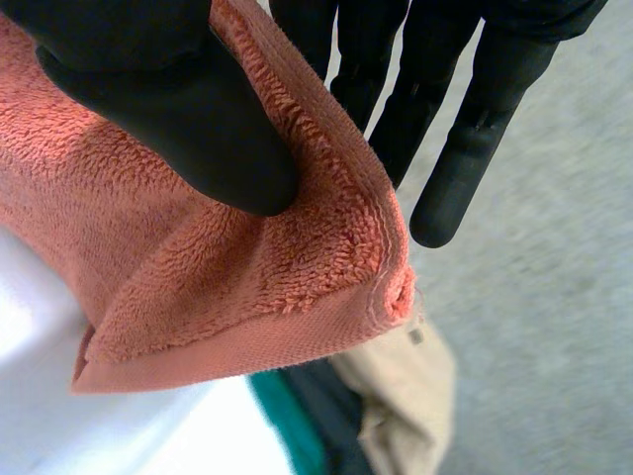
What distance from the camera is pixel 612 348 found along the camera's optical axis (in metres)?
0.64

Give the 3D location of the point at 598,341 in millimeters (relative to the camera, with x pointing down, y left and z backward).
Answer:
(181, -480, -649)

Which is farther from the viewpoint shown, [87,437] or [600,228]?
[600,228]

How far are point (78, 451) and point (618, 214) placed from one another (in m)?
0.72

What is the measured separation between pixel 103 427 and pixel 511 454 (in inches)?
32.02

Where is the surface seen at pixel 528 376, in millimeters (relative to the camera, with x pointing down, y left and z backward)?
(264, -400, -718)

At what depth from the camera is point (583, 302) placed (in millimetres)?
639

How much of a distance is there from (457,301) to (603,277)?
9.08 inches

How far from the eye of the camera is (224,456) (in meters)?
0.33

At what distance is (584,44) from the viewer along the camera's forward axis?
531mm

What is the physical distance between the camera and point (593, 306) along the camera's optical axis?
2.080 feet

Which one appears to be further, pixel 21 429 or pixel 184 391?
pixel 184 391

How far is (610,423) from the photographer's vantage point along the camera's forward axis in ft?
2.24

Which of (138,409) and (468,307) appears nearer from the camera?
(138,409)

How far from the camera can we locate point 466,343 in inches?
29.44

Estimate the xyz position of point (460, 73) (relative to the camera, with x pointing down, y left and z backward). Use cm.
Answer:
(-24.9, -22.9, -60.1)

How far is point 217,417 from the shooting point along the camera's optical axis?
0.34 m

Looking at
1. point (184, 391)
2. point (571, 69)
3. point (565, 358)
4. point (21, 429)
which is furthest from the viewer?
point (565, 358)

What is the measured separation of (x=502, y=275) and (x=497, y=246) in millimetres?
54

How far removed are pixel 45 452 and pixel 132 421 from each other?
55 mm

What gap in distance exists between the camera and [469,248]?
0.69m

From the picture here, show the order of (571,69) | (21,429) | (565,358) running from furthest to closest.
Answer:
(565,358) → (571,69) → (21,429)

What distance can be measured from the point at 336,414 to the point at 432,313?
464 mm
